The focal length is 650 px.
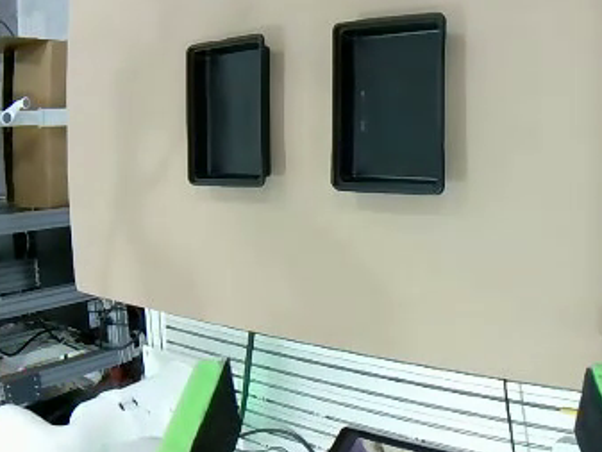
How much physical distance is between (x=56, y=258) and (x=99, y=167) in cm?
160.6

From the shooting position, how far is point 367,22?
0.674 metres

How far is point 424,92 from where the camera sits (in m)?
0.670

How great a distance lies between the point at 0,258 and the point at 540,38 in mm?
2600

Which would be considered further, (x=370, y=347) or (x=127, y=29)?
(x=127, y=29)

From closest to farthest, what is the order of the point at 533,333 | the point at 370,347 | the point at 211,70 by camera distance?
the point at 533,333
the point at 370,347
the point at 211,70

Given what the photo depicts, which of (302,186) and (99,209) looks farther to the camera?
(99,209)

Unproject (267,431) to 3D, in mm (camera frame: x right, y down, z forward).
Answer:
(-65, 356, 1076)

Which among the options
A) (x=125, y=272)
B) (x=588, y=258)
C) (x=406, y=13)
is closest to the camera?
(x=588, y=258)

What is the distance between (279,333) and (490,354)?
295 mm

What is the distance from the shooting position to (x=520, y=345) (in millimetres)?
636

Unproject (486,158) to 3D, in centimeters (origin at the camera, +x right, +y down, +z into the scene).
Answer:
(19.1, -7.0, 63.6)

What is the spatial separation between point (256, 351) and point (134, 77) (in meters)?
0.491

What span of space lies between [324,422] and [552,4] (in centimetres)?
72.1

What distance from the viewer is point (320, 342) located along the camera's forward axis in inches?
31.56

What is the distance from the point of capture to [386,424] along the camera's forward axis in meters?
0.924

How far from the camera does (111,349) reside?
2.404 metres

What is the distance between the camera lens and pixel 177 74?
909mm

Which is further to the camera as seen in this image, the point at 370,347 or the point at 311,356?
the point at 311,356

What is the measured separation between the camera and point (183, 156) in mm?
919

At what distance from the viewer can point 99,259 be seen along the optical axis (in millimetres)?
1087

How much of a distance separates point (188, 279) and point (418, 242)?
39.1cm

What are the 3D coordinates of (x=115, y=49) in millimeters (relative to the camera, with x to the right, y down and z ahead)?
(-312, -285, 999)
